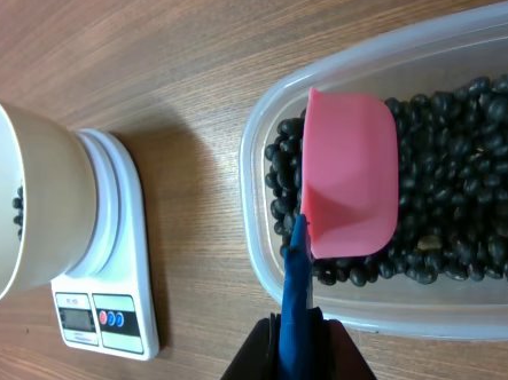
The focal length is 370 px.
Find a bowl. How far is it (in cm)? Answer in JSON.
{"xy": [28, 143], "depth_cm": 26.2}
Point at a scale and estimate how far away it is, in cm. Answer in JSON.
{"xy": [102, 292], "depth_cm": 34.8}
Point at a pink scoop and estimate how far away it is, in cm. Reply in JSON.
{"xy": [349, 204], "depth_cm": 13.9}
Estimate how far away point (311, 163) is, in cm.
13.7
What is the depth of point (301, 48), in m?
0.253
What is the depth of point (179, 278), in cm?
32.3
